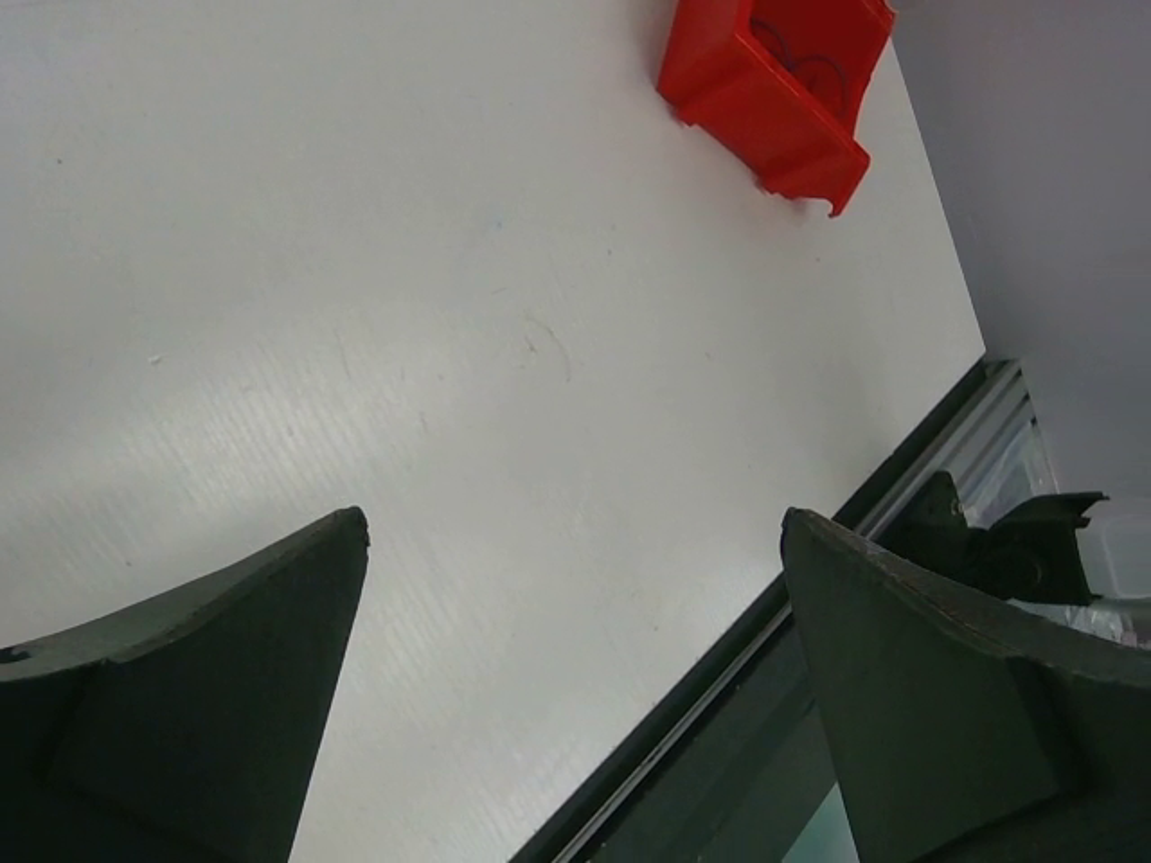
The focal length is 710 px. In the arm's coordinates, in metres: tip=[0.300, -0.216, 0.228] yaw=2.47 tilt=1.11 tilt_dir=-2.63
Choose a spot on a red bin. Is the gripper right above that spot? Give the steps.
Red bin: at (768, 72)
Spot straight below the gripper: (294, 516)
Gap right in the image: about 0.234 m
Gap up in the image: about 0.257 m
Image right, in the arm's axes = (cos(yaw), sin(yaw)) = (cos(2.47), sin(2.47)) = (-0.783, 0.622)
Image up, in the arm's axes = (-sin(yaw), cos(yaw)) = (-0.622, -0.783)
Move = gap right * image right + gap up * image up = 0.234 * (-0.783, 0.622) + 0.257 * (-0.622, -0.783) = (-0.343, -0.056) m
New position = tip + move = (0.300, -0.216) + (-0.343, -0.056) = (-0.043, -0.272) m
Length of the move = sqrt((-0.343)^2 + (-0.056)^2) = 0.348 m
Lined up (within 0.02 m)? 0.348 >= 0.02, so no
